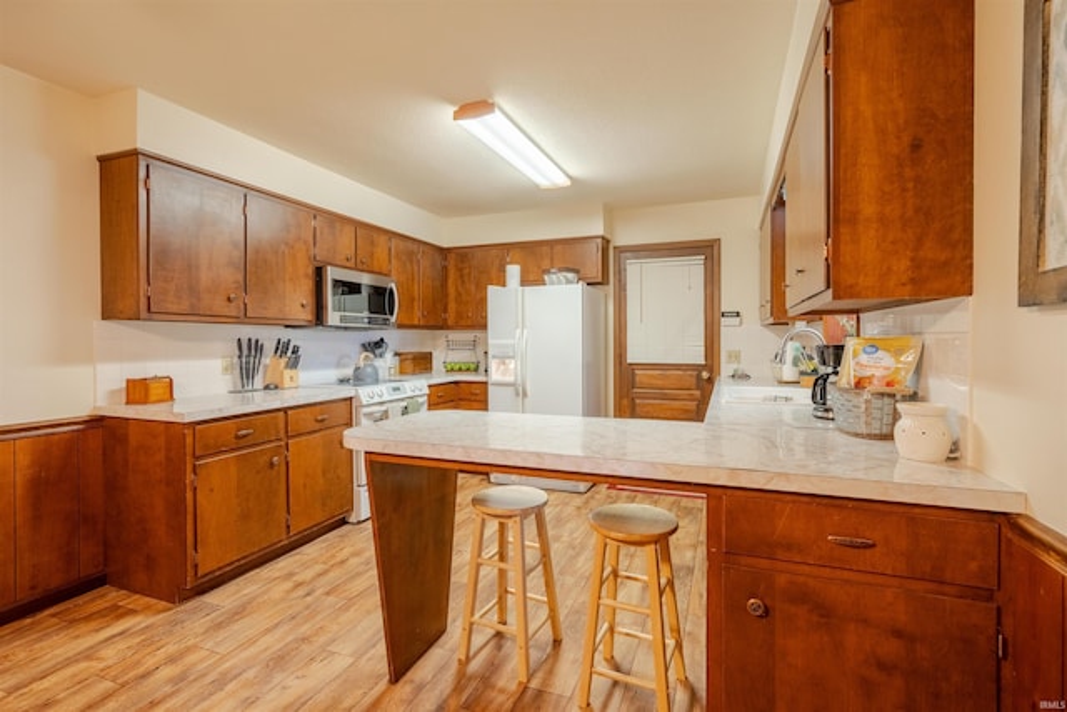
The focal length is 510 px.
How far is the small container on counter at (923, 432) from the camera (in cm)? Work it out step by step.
Edges: (923, 401), (923, 462)
Actual size ≈ 15.3 cm
Apparent size = 462 - 401 = 61 px
Distance from the camera = focal length × actual size / apparent size = 510 × 15.3 / 61 = 127.9 cm
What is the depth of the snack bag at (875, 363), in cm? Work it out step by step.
Edges: (841, 361), (919, 361)
Actual size ≈ 24.4 cm
Apparent size = 919 - 841 = 78 px
Distance from the camera = focal length × actual size / apparent size = 510 × 24.4 / 78 = 159.5 cm
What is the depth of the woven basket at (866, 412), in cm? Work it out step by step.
Edges: (829, 392), (915, 399)
Actual size ≈ 26.4 cm
Apparent size = √((915 - 829)² + (399 - 392)²) = 86 px
Distance from the camera = focal length × actual size / apparent size = 510 × 26.4 / 86 = 156.6 cm
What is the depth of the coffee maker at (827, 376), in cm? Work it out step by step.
Edges: (830, 344), (822, 419)
Actual size ≈ 31.7 cm
Apparent size = √((830 - 822)² + (419 - 344)²) = 75 px
Distance from the camera = focal length × actual size / apparent size = 510 × 31.7 / 75 = 215.6 cm
